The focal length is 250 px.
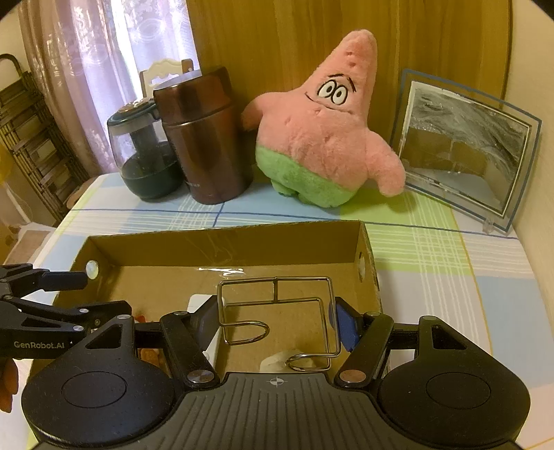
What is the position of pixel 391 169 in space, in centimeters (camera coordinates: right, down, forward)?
(13.8, -8.3, 28.1)

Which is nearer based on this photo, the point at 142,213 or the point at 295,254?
the point at 295,254

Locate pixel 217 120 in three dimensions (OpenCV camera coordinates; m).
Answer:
(-0.076, -0.153, 0.307)

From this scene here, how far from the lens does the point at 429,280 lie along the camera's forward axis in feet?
0.816

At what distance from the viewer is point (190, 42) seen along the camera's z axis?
0.921 m

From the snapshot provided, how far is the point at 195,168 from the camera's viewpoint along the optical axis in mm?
347

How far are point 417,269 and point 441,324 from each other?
210 mm

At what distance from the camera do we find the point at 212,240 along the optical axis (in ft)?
0.873

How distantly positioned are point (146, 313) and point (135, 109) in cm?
29.5

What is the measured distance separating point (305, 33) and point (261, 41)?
6.3 cm

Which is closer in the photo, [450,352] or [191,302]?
[450,352]

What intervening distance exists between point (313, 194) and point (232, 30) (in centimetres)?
27.0

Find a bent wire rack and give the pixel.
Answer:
(277, 308)

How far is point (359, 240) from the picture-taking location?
0.791 feet

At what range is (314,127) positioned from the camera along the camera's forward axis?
0.266 meters

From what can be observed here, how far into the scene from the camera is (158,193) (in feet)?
1.316

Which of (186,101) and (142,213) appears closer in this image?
(186,101)

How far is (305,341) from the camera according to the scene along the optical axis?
0.227m
